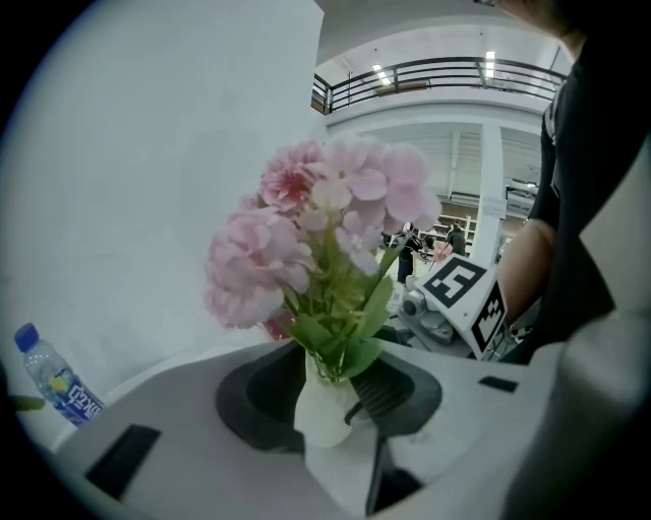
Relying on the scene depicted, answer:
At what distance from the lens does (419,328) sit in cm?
14.3

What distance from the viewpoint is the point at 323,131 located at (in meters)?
2.189

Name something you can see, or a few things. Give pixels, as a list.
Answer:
- pink blooms [327, 229]

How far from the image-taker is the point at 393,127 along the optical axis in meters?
1.658

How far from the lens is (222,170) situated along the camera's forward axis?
25.1cm

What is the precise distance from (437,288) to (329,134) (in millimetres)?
3136

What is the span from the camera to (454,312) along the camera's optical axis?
0.111m

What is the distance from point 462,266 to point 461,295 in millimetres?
37

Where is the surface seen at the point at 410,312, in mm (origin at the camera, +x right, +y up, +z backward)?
(95, -59, -157)

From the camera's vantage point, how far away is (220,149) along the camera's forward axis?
0.233 meters

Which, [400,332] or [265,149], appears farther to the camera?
[265,149]

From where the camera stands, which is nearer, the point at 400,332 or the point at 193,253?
the point at 400,332

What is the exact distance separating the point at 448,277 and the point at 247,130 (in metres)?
0.460

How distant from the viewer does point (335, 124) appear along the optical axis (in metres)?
2.125

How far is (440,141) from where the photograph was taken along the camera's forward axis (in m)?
1.736

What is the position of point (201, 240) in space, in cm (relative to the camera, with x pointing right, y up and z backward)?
(-25.4, 4.3, -25.7)

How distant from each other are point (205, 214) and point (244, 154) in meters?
0.158

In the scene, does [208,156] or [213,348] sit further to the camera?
[213,348]
